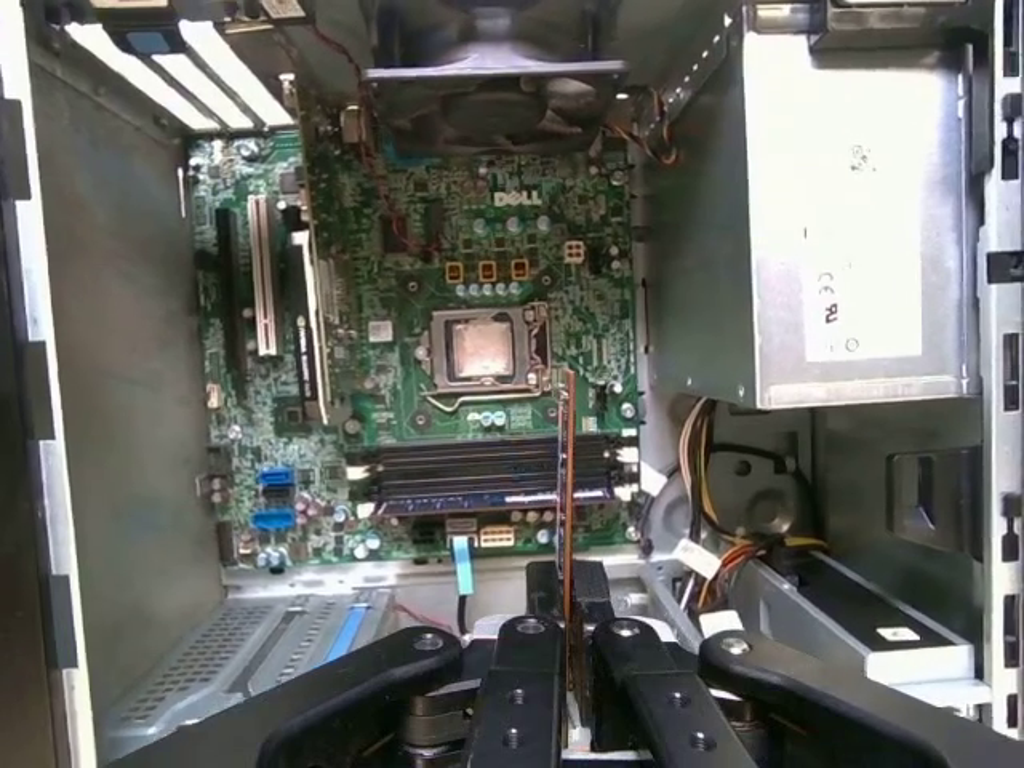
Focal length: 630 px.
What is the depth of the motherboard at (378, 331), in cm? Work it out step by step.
Real size ≈ 24.5 cm
Opposite edges: (202, 339), (634, 321)
Size in pixels = √((634 - 202)² + (339 - 321)²) = 432 px
Depth = focal length × real size / size in pixels = 630 × 24.5 / 432 = 35.7 cm
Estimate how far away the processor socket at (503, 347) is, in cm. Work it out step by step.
Real size ≈ 6.7 cm
Opposite edges: (430, 350), (549, 346)
Size in pixels = √((549 - 430)² + (350 - 346)²) = 119 px
Depth = focal length × real size / size in pixels = 630 × 6.7 / 119 = 35.5 cm
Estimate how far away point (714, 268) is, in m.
0.257
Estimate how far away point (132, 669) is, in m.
0.275
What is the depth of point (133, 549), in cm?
28.3
